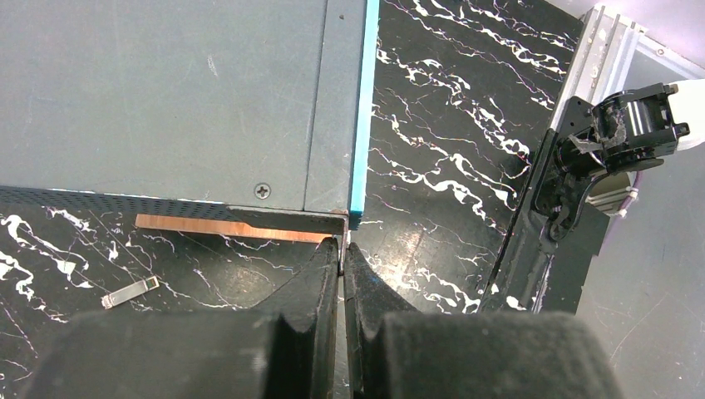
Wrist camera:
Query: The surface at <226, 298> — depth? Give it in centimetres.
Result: 40.6
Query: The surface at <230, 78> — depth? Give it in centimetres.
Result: 12.8
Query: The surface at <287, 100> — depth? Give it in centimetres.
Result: 12.7
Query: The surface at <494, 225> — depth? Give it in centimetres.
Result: 48.0
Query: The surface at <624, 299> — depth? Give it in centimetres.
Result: 48.7
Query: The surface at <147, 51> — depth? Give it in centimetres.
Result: 12.8
